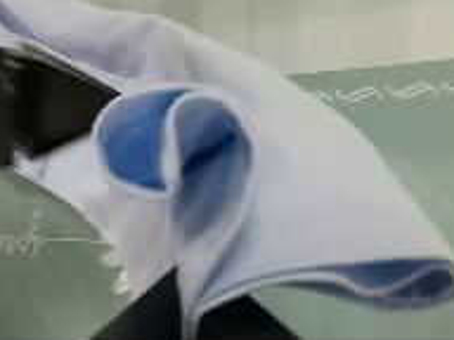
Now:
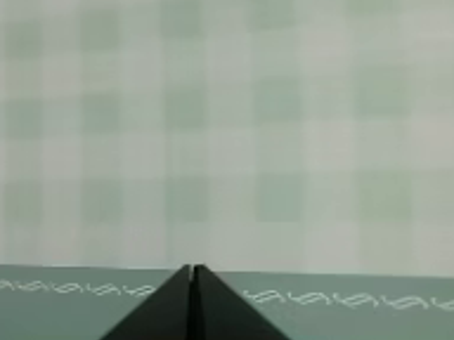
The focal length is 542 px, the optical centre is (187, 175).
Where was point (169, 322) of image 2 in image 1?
on the gripper
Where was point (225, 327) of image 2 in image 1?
on the gripper
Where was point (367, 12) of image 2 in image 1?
out of view
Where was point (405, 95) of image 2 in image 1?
out of view
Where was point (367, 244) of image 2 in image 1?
out of view
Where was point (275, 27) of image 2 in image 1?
out of view
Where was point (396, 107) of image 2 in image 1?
out of view
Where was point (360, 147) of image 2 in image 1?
out of view
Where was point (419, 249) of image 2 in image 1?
out of view
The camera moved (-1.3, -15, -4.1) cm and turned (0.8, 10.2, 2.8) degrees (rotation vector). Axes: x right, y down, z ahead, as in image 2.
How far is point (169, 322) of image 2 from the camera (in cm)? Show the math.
Same point in image 1: it moves with the camera, so can't triangulate
Depth: about 14.3 cm
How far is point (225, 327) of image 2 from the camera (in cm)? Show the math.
Same point in image 1: it moves with the camera, so can't triangulate
Depth: about 14.1 cm
